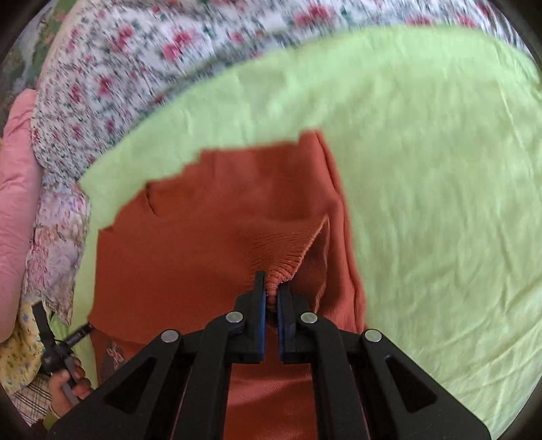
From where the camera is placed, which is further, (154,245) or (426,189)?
(154,245)

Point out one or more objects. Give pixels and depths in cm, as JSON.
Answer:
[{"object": "sheet", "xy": [440, 203], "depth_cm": 12.2}]

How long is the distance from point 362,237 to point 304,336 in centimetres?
10.7

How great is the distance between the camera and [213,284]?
16.8 cm

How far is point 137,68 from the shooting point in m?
0.206

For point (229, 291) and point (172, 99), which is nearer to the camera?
point (229, 291)

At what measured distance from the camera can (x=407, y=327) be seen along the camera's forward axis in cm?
10.6

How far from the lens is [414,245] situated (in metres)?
0.126

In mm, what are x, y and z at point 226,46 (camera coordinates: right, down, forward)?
(-57, -237, 201)

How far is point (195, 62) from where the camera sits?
216 millimetres

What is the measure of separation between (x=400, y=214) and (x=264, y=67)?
240mm

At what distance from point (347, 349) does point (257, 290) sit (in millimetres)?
50

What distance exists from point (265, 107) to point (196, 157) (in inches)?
4.79

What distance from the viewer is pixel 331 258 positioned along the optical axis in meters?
0.132

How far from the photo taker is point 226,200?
0.707 ft

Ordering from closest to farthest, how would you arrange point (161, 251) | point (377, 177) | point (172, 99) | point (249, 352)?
point (249, 352), point (377, 177), point (161, 251), point (172, 99)

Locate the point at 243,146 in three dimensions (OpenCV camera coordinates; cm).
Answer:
(-3.3, -10.0, 25.8)

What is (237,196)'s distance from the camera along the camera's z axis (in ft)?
0.693
